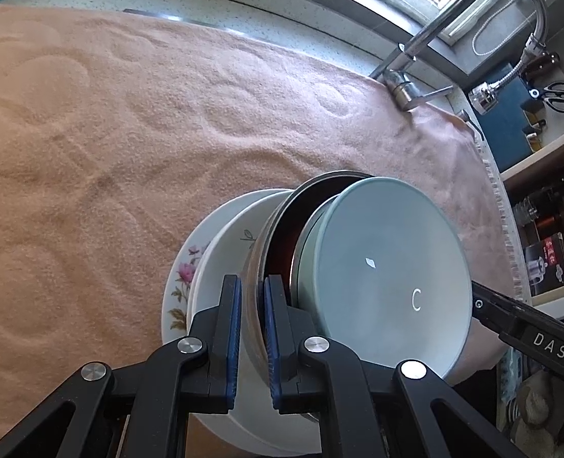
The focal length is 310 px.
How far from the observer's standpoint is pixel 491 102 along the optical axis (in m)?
0.440

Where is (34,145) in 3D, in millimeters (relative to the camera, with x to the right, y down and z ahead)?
(-184, -60, 176)

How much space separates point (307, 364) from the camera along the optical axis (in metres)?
0.080

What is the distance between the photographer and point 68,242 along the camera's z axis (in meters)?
0.176

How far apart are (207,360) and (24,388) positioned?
164 mm

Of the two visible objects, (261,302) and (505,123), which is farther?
(505,123)

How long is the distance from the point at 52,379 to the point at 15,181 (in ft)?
0.464

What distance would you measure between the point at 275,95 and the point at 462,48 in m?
0.666

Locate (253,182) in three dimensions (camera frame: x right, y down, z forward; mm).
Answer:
(-24, -39, 264)

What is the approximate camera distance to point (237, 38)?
0.321 metres

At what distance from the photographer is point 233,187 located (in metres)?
0.253

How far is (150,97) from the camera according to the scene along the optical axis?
23.8 centimetres

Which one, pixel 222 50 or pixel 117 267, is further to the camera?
pixel 222 50

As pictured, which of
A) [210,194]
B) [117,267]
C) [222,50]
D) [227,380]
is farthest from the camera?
[222,50]

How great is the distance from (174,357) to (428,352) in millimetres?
132

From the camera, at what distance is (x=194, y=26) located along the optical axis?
29.5cm

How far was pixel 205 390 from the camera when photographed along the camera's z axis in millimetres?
69

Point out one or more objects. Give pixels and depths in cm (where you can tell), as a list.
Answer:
- steel bowl [258, 250]
- floral plate [179, 277]: 18.4 cm
- peach towel [54, 169]: 18.1 cm
- white bowl [222, 262]: 17.8 cm
- faucet [443, 18]: 32.6 cm
- pale blue bowl [381, 266]: 16.0 cm
